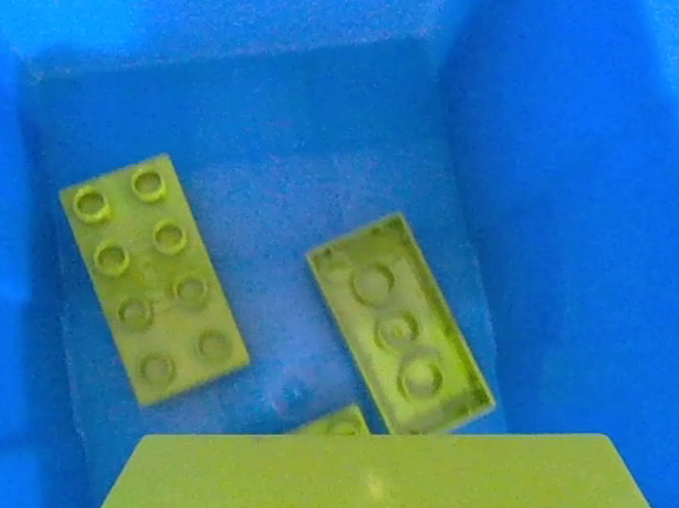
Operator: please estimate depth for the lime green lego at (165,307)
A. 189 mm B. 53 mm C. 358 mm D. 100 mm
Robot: A. 189 mm
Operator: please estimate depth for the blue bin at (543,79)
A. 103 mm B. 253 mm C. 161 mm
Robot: C. 161 mm
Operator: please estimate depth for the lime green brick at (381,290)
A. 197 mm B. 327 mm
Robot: A. 197 mm
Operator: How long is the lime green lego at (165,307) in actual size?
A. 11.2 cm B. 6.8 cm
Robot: B. 6.8 cm
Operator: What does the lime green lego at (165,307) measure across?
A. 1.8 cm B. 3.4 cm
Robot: B. 3.4 cm
